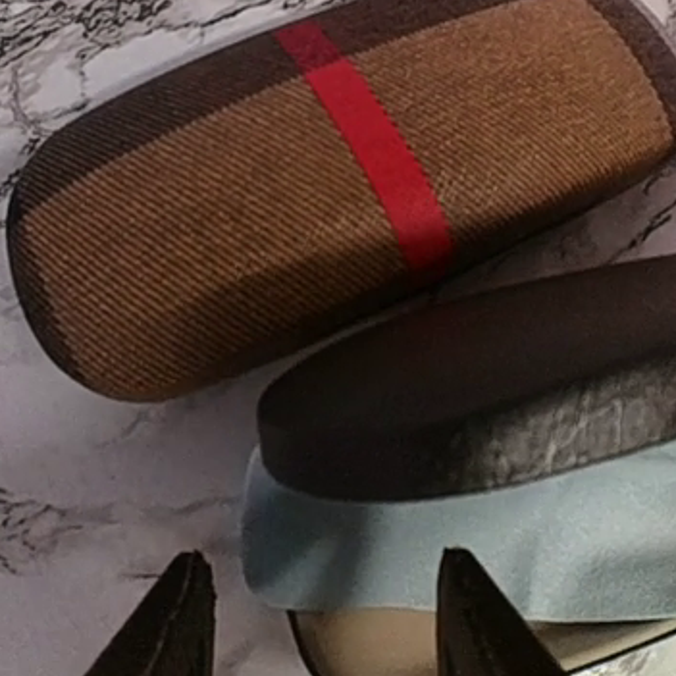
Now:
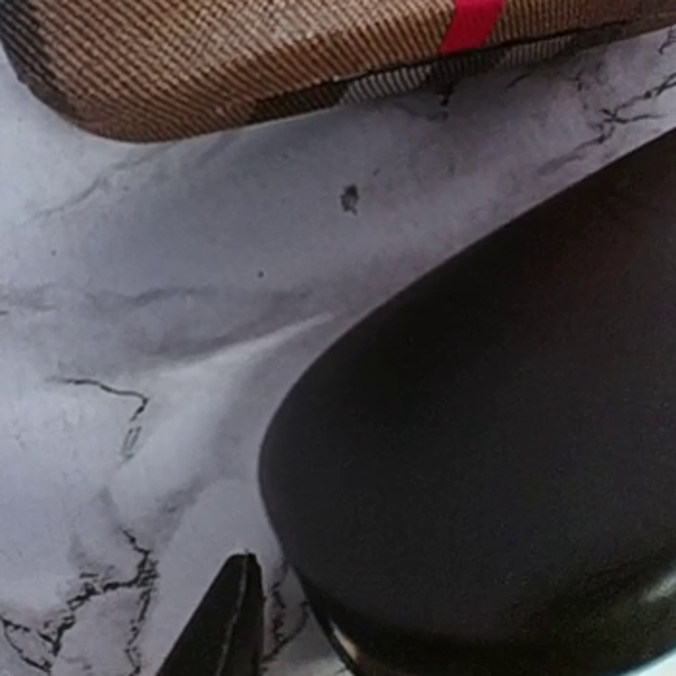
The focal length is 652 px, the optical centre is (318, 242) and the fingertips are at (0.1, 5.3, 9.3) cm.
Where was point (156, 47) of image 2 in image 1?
[159, 353]
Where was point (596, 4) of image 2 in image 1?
[552, 212]
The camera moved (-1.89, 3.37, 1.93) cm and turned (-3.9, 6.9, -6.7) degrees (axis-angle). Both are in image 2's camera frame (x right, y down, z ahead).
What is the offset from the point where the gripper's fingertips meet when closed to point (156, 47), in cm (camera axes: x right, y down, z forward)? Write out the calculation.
Same point in image 1: (159, 353)
Lens distortion: large, but it mostly cancels out here
With the camera's turn undone = (159, 353) rotated by (3.9, -6.9, 6.7) degrees = (65, 287)
Shift in y = 287 - 47 = 240 px
Pixels from centre = 287 - 242 = 45 px
Depth = (focal length × move down - pixels from centre × move ahead) / shift = (652 × 3.37 - 45 × 1.93) / 240 = (2197.24 - 86.85) / 240 = 2110.39 / 240 = 8.8 cm
Right of the camera ≈ -2.3 cm
Down from the camera ≈ -2.8 cm
From the fingertips = (right, down, depth) - fingertips = (-2.3, -2.8, 8.8) - (0.1, 5.3, 9.3) = (-2.4, -8.1, -0.5) cm
Would closing now pinch that exact spot? no
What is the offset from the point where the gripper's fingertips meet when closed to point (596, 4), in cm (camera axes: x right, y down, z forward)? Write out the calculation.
Same point in image 1: (552, 212)
Lens distortion: too large to triangulate
Estimated depth ≈ 10.6 cm
Right of the camera ≈ 5.1 cm
Down from the camera ≈ -4.3 cm
From the fingertips = (right, down, depth) - fingertips = (5.1, -4.3, 10.6) - (0.1, 5.3, 9.3) = (5.0, -9.6, 1.3) cm
Would closing now pinch that exact spot? no
